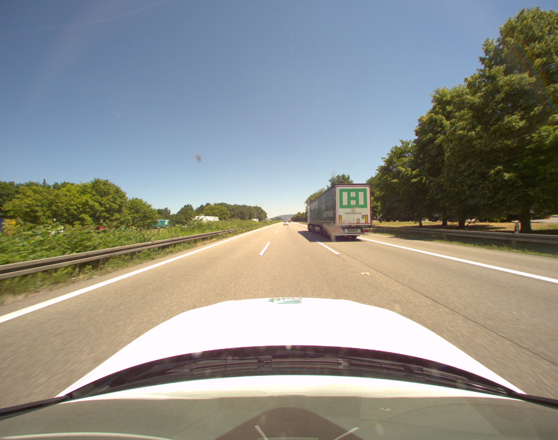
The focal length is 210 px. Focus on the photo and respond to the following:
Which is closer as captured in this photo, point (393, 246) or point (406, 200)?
point (393, 246)

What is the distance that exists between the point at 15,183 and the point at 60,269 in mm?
72651

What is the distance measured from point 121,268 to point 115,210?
36943 mm

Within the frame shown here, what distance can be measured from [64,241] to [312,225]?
72.3ft

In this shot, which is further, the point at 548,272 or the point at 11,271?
the point at 548,272

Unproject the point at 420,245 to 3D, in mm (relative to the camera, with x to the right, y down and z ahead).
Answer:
(7741, 1461, 11741)

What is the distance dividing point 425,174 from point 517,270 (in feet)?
57.2

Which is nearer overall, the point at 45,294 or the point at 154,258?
the point at 45,294

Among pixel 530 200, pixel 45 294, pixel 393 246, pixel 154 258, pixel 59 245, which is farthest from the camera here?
pixel 530 200

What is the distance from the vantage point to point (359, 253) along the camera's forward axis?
9.47 meters

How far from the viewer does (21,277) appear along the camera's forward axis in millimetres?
4880

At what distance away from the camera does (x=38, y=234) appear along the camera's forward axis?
5.97 metres

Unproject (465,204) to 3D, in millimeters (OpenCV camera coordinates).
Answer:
(13428, -1055, 15348)

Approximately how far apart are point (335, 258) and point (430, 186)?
743 inches

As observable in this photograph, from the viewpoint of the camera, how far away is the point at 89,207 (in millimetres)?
34648

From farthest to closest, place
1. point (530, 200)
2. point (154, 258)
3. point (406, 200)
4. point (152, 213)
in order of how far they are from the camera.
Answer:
point (152, 213), point (406, 200), point (530, 200), point (154, 258)

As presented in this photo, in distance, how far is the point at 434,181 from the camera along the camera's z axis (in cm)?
1930

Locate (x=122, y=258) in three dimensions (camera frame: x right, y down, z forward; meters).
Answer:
(-6.20, 1.54, 8.05)

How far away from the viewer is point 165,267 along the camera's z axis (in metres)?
7.28

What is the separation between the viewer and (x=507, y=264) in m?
6.57

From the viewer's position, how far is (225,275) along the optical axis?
6049mm

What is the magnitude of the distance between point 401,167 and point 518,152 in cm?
1199

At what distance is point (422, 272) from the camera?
5837mm
